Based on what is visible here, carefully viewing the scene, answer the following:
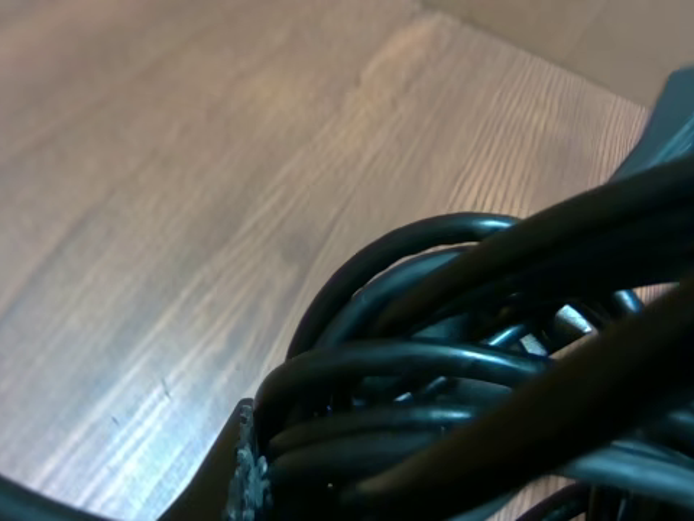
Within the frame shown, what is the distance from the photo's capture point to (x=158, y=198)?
429 mm

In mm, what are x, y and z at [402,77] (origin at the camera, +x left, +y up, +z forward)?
(-72, 241, 626)

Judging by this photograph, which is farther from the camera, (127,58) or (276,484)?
(127,58)

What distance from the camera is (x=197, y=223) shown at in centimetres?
42.6

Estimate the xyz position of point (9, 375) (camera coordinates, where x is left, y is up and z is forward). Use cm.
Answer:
(24.3, -8.3, 31.8)

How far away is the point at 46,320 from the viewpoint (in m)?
0.345

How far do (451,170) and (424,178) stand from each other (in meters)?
0.041

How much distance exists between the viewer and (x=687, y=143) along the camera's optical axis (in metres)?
0.142

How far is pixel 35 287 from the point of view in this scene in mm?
356

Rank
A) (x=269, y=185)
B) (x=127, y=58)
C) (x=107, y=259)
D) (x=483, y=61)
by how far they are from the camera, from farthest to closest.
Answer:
1. (x=483, y=61)
2. (x=127, y=58)
3. (x=269, y=185)
4. (x=107, y=259)

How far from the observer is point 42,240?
1.239 ft

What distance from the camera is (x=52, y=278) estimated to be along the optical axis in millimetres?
363

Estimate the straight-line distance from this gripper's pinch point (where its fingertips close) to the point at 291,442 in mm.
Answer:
20

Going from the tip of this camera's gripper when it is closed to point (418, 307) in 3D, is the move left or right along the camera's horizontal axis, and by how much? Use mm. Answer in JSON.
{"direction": "right", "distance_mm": 21}

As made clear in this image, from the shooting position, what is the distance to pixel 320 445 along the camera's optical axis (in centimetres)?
7.4

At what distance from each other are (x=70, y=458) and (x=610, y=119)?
0.763m

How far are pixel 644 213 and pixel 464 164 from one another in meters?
0.514

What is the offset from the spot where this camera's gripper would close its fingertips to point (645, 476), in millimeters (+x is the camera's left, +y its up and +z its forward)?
(-54, 1, -20)

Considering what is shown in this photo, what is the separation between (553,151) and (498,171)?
104 millimetres

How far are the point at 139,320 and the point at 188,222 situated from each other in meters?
0.105

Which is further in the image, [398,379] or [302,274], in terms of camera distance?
[302,274]

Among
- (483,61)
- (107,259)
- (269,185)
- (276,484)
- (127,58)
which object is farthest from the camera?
(483,61)

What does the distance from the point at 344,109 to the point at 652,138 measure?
0.452 m

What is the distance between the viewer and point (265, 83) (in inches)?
21.83

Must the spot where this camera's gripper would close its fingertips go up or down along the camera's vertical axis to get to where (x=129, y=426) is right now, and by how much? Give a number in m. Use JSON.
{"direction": "down", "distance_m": 0.084}

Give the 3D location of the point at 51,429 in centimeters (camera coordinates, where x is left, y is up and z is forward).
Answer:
(20.5, -11.7, 30.8)

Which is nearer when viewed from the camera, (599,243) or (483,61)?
(599,243)
